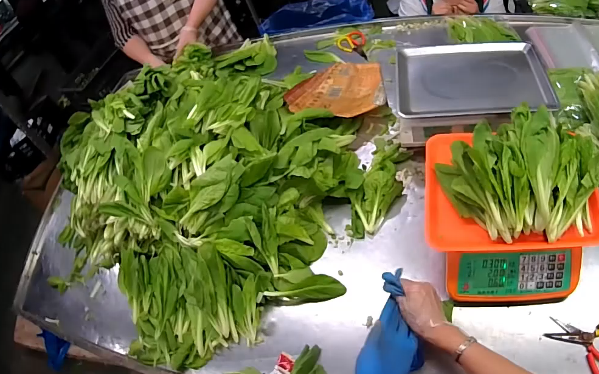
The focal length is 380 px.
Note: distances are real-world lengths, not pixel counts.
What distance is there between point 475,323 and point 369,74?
0.674 metres

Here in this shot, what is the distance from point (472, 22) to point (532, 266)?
0.751 m

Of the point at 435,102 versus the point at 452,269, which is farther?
the point at 435,102

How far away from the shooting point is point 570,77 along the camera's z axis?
0.675 meters

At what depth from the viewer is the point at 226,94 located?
84.0 cm

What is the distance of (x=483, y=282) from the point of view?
0.538 m

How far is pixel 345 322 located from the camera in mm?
623

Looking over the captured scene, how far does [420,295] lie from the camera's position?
521mm

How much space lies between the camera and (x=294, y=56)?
1.138 m

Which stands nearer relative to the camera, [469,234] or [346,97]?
[469,234]

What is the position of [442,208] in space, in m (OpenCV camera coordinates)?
(0.227, 0.035, 0.566)

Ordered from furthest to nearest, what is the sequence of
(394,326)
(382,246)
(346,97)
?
(346,97), (382,246), (394,326)

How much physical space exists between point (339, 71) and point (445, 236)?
2.048 ft

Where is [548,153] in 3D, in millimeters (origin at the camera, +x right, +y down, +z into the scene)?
(343, -49, 437)

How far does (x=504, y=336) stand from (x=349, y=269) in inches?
12.03

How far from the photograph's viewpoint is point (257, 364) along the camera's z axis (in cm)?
63.4

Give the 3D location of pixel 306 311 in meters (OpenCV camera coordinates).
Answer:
(0.008, 0.228, 0.663)

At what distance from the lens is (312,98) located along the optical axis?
95.7 centimetres

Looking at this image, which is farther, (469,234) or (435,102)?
(435,102)

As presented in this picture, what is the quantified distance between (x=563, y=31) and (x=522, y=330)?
35.67 inches

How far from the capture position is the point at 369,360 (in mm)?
430

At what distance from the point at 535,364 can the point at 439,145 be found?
1.373 feet

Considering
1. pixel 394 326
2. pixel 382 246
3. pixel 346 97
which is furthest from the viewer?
pixel 346 97
